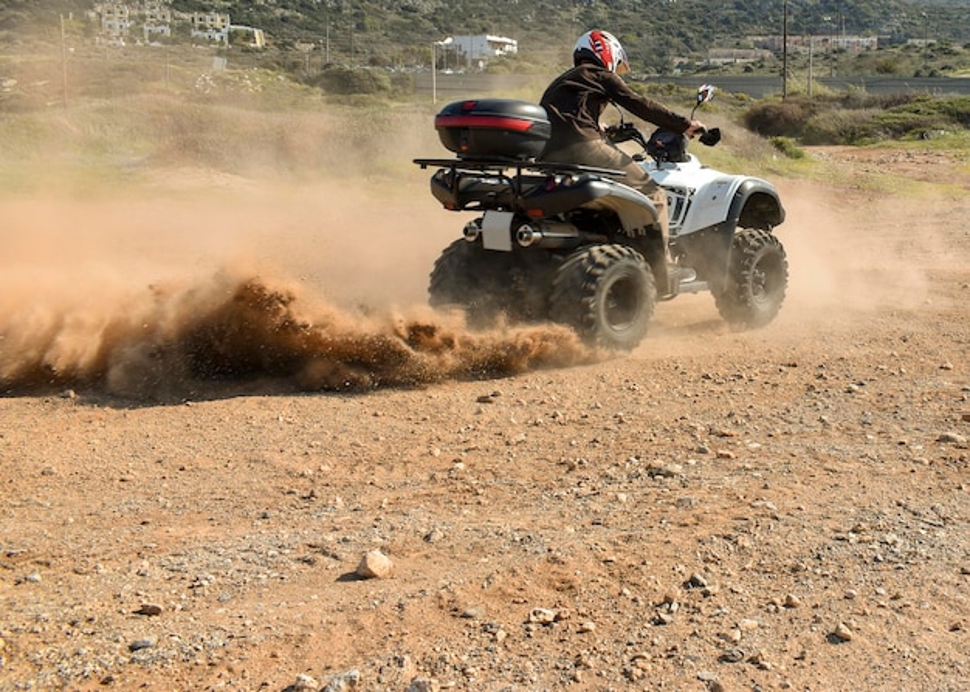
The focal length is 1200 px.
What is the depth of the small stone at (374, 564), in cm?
439.8
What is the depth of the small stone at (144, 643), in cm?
382.4
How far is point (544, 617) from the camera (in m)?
4.02
